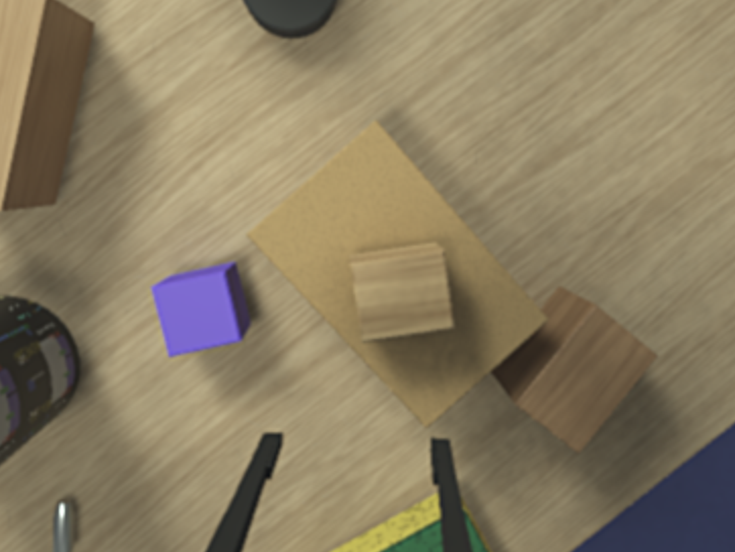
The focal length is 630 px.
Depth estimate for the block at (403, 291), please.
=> 25.6 centimeters from the camera.
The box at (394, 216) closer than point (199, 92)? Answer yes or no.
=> Yes
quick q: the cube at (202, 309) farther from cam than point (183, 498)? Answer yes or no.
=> No
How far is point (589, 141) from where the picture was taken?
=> The camera is 34.1 centimeters from point (589, 141).
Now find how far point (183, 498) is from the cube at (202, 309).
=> Best guess: 12.0 centimeters.
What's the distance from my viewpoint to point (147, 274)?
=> Roughly 34.2 centimeters.
